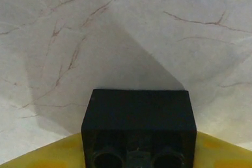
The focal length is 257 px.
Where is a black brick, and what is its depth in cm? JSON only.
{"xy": [139, 144], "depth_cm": 7.0}
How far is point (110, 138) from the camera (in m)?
0.069
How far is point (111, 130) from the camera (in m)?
0.068
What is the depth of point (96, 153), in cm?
6.7
